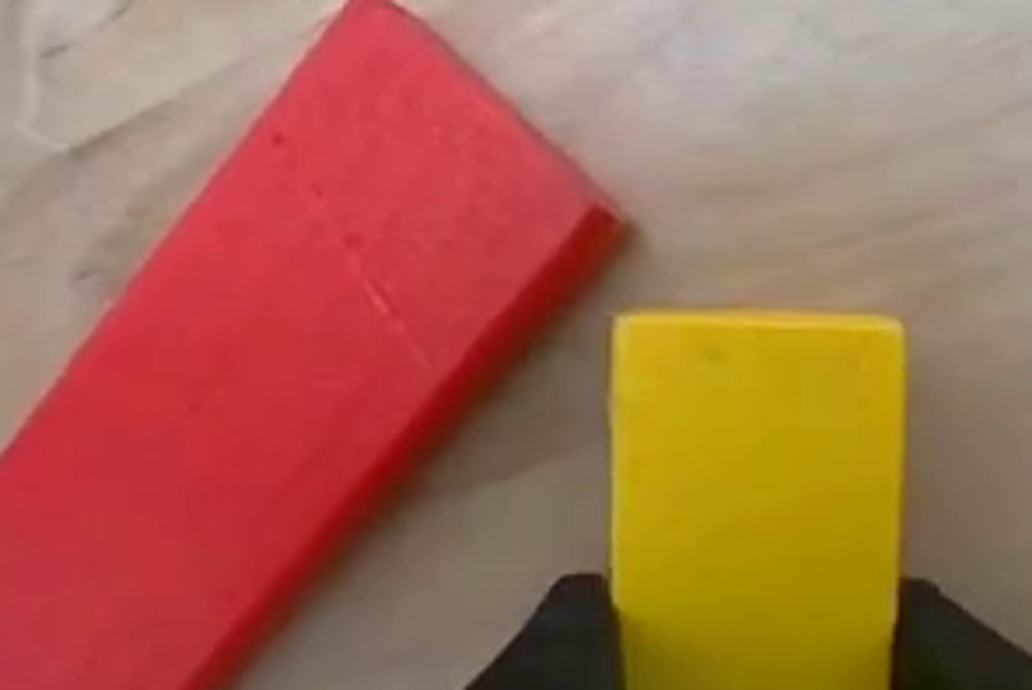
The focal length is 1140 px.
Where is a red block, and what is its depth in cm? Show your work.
Pixel: (197, 471)
Edges: (86, 342), (331, 556)
Apparent size = sqrt((331 - 86)^2 + (556 - 342)^2) = 325 px
Actual size ≈ 2.9 cm
Depth = focal length * actual size / apparent size = 1140 * 2.9 / 325 = 10.2 cm
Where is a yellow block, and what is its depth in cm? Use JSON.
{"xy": [757, 569], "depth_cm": 9.0}
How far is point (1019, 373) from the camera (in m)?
0.10
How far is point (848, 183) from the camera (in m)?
0.10
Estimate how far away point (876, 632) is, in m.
0.09
